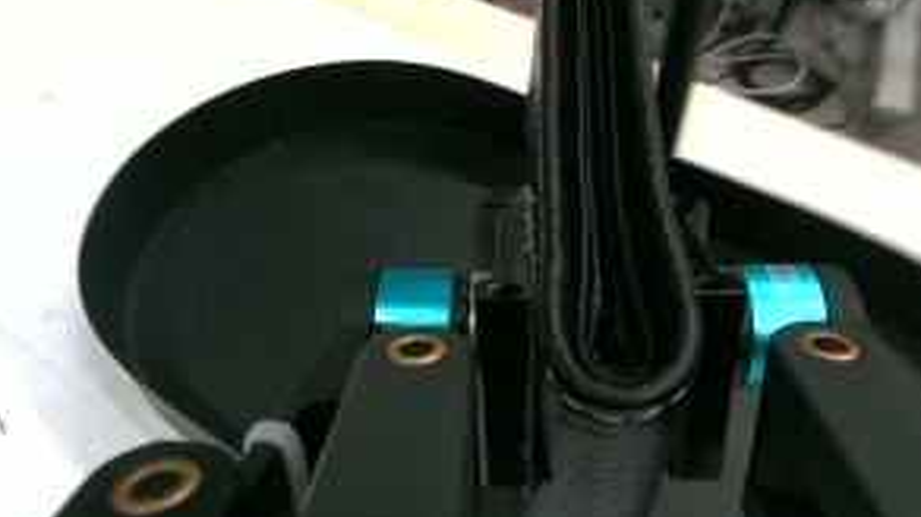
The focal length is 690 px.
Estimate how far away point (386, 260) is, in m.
0.23
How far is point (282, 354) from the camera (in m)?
0.20
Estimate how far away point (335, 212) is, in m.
0.24
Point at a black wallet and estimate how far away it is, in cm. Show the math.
Position in the image: (616, 291)
Endpoints: (534, 277), (692, 281)
Apparent span = √((692 - 534)² + (281 - 277)²) = 158 px
Real span ≈ 2.0 cm
Distance = focal length · real span / apparent span = 690 · 2.0 / 158 = 8.7 cm
